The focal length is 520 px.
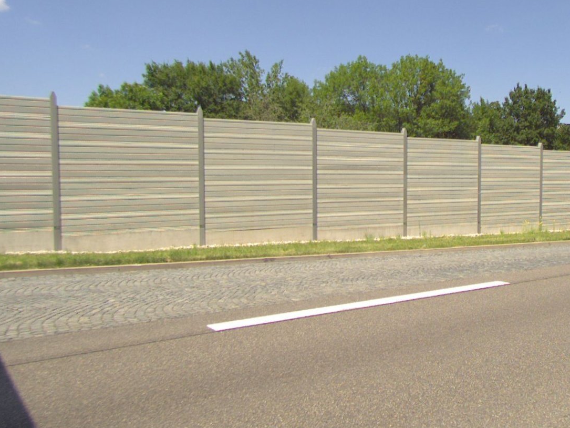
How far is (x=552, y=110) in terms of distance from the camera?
58.4 m

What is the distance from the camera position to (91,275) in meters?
11.0

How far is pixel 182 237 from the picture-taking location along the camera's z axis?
55.7 ft

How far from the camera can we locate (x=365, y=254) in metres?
13.9

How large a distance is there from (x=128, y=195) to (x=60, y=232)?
202cm

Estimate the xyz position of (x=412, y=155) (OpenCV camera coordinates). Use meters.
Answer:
(5.07, -2.24, 20.22)

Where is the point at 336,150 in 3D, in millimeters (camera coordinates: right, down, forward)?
(1905, -2236, 18897)

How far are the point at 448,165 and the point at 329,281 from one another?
43.0ft

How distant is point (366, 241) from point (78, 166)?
346 inches

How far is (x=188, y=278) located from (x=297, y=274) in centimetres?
210

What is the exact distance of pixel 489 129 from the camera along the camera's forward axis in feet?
193

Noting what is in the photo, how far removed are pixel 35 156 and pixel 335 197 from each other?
939 cm

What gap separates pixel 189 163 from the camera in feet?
55.6

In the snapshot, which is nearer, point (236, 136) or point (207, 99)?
point (236, 136)

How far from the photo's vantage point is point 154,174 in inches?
652

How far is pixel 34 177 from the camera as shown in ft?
50.5

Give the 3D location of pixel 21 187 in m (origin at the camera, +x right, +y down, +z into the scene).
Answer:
(-7.01, -0.70, 15.29)

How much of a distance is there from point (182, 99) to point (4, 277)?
36.2 metres

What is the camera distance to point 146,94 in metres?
42.7

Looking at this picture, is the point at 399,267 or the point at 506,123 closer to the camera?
the point at 399,267

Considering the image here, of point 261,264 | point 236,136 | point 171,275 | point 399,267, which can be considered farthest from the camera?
point 236,136

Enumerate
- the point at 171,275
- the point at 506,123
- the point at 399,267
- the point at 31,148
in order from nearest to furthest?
1. the point at 171,275
2. the point at 399,267
3. the point at 31,148
4. the point at 506,123

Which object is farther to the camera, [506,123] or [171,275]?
[506,123]
